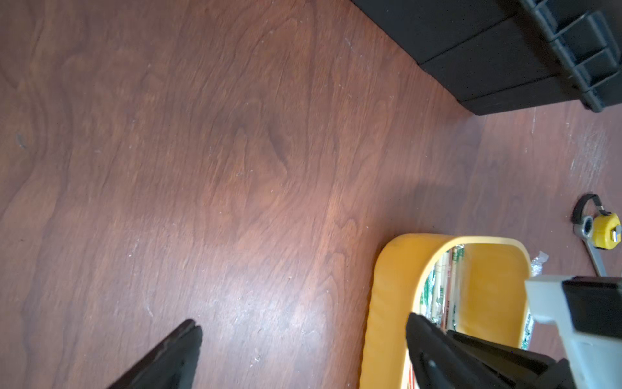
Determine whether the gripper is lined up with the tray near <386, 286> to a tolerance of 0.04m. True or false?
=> false
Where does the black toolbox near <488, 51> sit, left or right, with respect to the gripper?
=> Hmm, right.
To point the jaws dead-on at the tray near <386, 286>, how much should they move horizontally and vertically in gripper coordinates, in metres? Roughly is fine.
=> Shift 0.07m to the right and 0.07m down.
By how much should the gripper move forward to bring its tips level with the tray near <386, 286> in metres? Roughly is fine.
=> Approx. 0.08m.
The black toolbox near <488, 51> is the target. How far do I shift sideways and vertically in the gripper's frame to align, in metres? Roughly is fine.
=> It's 0.15m to the right and 0.11m up.
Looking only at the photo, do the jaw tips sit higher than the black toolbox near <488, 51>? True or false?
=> False.
